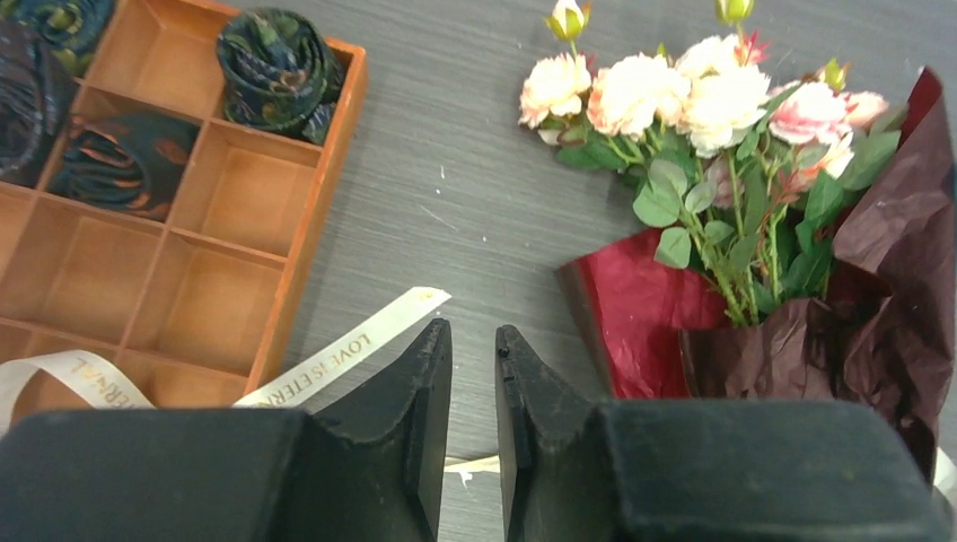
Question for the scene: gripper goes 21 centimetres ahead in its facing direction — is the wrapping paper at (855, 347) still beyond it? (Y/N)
N

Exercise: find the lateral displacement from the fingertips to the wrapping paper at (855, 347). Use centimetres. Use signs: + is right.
+29.0

